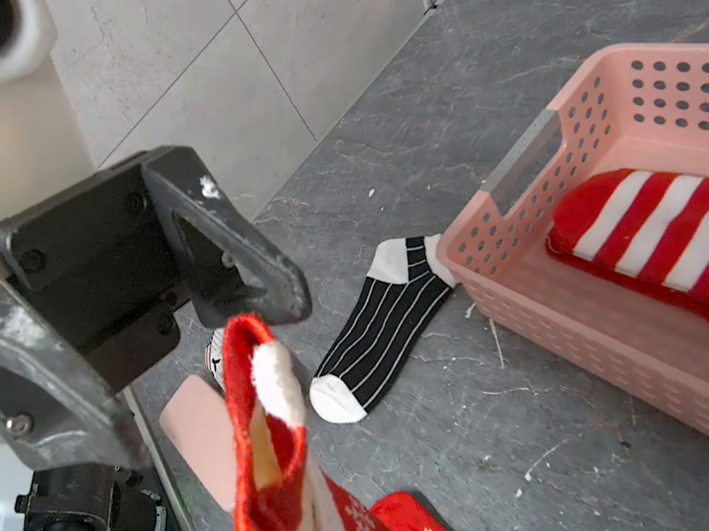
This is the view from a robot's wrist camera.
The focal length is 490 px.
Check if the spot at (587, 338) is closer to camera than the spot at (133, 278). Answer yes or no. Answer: No.
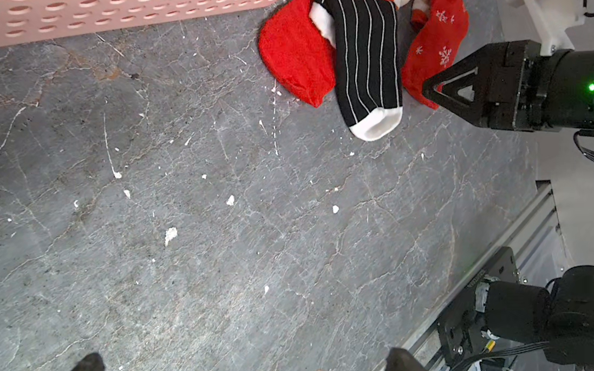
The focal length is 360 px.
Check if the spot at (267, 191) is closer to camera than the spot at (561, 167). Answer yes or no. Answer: Yes.
